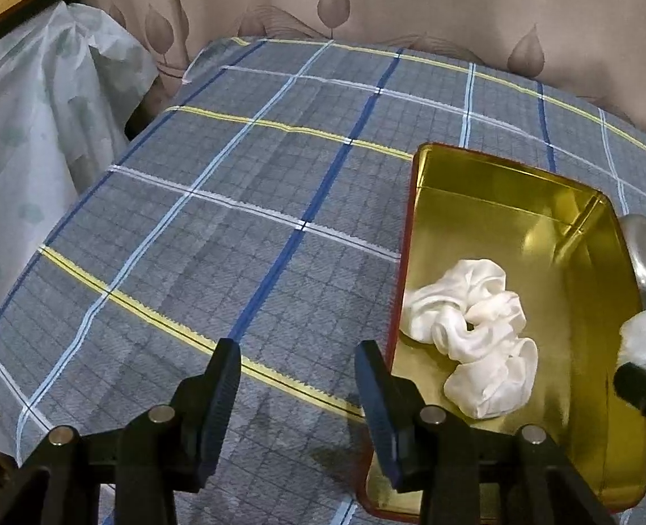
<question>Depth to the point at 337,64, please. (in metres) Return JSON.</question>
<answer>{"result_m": 0.400}</answer>
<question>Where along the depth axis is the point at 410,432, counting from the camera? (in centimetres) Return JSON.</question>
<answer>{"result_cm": 7.5}</answer>
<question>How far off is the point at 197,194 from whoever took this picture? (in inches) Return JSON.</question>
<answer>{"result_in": 10.8}</answer>
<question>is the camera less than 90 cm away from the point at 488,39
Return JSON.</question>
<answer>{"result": true}</answer>
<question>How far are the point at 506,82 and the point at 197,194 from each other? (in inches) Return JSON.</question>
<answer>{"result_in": 16.4}</answer>
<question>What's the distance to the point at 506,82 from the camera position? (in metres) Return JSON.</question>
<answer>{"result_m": 0.379}</answer>
